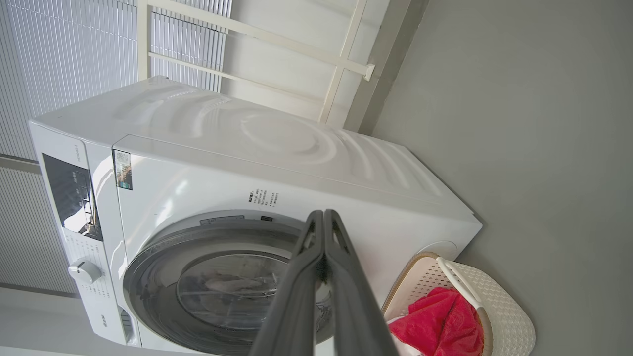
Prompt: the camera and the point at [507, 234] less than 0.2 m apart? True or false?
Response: false

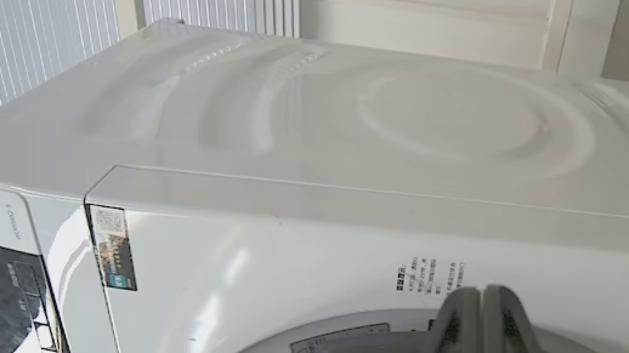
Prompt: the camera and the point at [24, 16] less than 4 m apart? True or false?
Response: true

